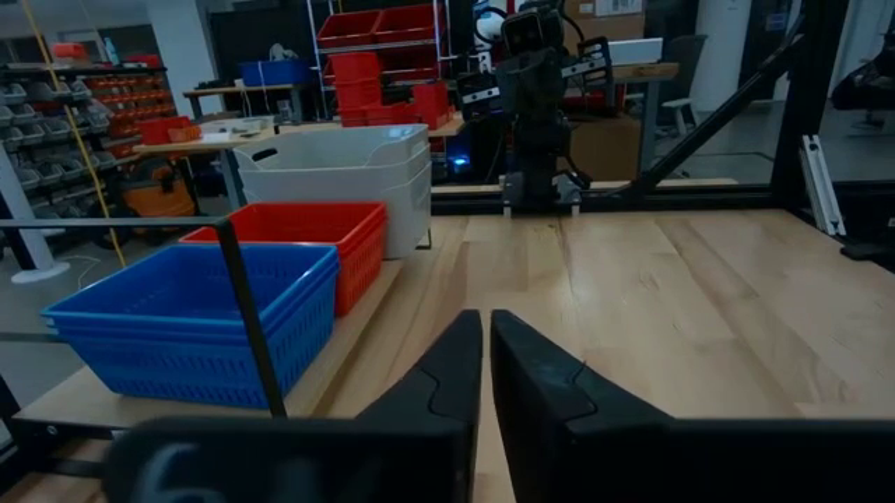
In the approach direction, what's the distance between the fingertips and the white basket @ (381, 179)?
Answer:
Roughly 35.6 cm.
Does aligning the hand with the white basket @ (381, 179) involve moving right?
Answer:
No.
